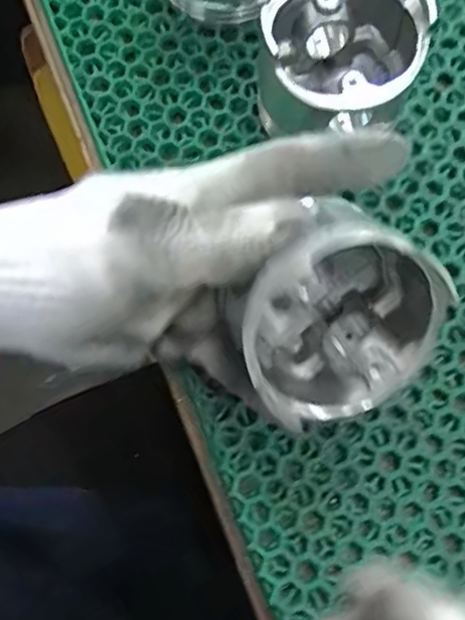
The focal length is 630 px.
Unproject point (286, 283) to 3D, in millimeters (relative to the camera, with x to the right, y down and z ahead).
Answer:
(17, -7, 202)

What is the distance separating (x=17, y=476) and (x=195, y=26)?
316mm

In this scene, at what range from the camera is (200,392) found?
28.1 centimetres

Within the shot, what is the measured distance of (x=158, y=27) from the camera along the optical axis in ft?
1.111

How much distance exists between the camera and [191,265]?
20.6 cm

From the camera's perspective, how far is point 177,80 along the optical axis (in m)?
0.330

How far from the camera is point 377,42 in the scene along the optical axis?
1.026ft

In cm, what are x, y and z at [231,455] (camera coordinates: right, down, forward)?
(0.0, 6.6, 27.4)

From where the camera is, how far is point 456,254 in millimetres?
303

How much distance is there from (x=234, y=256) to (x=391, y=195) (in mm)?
133

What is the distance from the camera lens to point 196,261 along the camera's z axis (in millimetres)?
206

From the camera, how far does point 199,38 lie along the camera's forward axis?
33.7cm

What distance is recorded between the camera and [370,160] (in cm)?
23.7

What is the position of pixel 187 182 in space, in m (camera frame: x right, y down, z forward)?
(-0.016, -0.043, 0.227)
